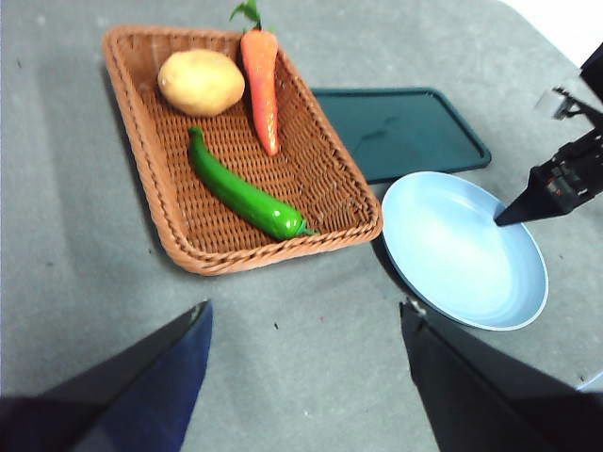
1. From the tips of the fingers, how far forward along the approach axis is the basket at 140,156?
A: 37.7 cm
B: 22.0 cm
B
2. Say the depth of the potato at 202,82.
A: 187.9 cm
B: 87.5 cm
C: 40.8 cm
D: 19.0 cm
C
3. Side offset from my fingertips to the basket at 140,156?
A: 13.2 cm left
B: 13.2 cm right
A
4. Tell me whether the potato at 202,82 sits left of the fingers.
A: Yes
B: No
A
